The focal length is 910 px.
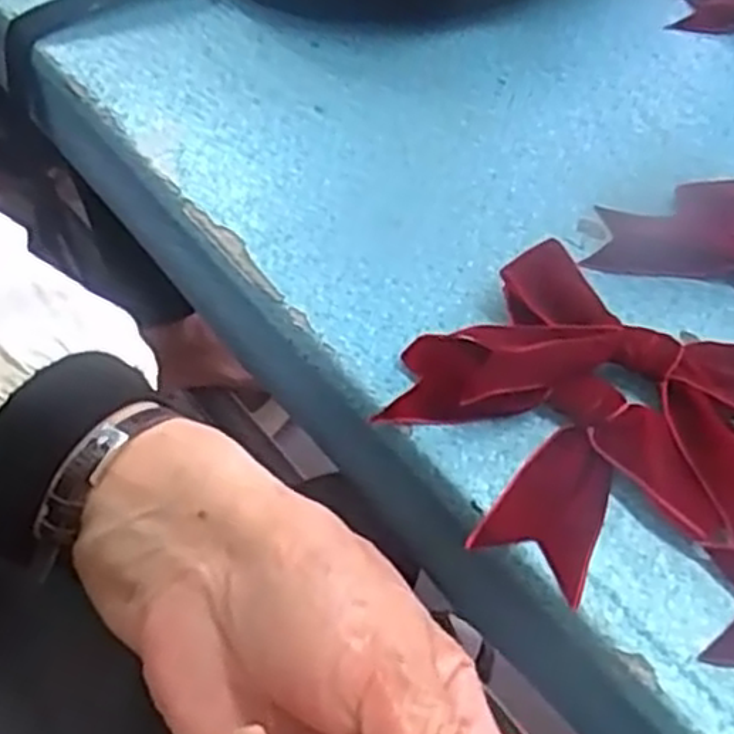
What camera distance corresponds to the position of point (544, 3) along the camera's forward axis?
506 millimetres

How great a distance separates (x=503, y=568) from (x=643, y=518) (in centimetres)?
5.5

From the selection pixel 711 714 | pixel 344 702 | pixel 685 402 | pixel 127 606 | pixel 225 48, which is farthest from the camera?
pixel 225 48

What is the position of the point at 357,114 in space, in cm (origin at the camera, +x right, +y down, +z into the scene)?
(-0.4, -12.6, 44.7)

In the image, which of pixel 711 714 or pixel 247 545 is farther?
pixel 711 714

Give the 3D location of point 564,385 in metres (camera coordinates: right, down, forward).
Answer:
(0.077, 0.007, 0.349)

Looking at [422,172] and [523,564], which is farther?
[422,172]

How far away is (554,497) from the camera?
1.099 ft

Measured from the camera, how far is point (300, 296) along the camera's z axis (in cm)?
38.6

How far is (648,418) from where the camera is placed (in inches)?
13.55

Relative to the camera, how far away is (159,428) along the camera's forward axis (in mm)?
274

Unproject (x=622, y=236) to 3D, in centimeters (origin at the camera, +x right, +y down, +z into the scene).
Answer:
(11.8, -6.0, 40.7)

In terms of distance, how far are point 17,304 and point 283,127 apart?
0.612ft

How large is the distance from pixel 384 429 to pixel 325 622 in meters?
0.14

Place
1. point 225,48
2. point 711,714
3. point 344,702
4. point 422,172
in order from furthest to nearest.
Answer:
point 225,48 > point 422,172 > point 711,714 > point 344,702

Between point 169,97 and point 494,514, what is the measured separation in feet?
0.86

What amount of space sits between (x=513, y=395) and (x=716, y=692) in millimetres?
120

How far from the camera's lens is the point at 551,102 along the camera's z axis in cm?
46.0

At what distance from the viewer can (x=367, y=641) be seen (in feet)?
0.72

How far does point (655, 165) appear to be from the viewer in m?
0.43

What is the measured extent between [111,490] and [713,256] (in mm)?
272

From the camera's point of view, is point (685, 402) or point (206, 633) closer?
point (206, 633)

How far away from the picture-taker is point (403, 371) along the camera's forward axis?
0.36 m
